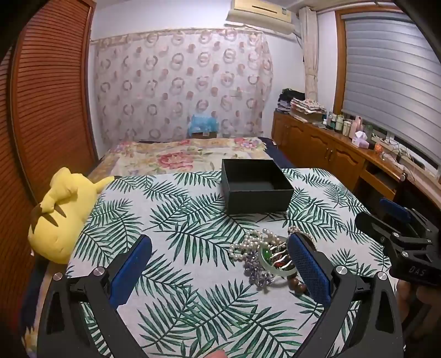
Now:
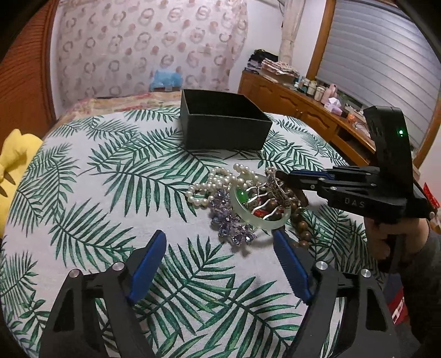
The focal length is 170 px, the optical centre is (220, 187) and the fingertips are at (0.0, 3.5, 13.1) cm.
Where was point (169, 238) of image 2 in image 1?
[216, 281]
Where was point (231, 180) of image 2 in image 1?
[260, 243]
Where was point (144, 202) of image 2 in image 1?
[198, 255]
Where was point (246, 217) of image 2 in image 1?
[268, 269]
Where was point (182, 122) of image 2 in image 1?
[223, 188]
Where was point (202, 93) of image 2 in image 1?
[238, 163]
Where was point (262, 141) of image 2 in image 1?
[286, 204]
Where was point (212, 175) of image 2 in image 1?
[247, 236]
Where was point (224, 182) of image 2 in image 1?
[255, 245]
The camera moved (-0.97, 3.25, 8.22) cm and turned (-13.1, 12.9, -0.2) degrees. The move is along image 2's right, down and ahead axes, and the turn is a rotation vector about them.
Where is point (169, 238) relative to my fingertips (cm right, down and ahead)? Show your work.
Match in image 1: (216, 281)
Lens distortion: too large to triangulate
Depth by eye ≈ 14.7 cm
Right of the camera ≈ -4.7 cm
Down from the camera ≈ 4.7 cm
From the fingertips = (right, down, depth) - fingertips = (-4.7, 4.7, 14.7) - (0.0, 3.5, 13.1) = (-4.7, 1.2, 1.6) cm
Is that point where the fingertips would close? maybe
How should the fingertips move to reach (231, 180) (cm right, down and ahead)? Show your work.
Match in image 1: (260, 243)
Lens distortion: too large to triangulate
Depth by eye ≈ 17.0 cm
Right of the camera = (x - centre x) * depth / focal length = (231 - 220) * 17.0 / 170 = 1.1 cm
Down from the camera = (y - centre y) * depth / focal length = (180 - 187) * 17.0 / 170 = -0.7 cm
From the fingertips = (right, down, depth) - fingertips = (1.1, -0.7, 17.0) - (0.0, 3.5, 13.1) = (1.1, -4.2, 3.9) cm
Is that point where the fingertips would close? no
